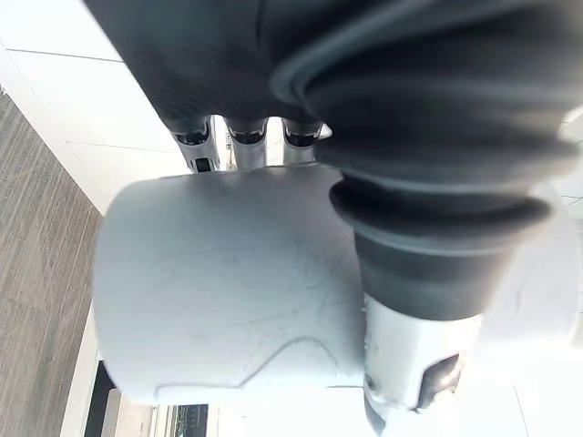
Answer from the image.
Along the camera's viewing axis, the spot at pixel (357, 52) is two inches out.
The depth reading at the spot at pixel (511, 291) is three inches.
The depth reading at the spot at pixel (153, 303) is three inches.
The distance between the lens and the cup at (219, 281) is three inches.
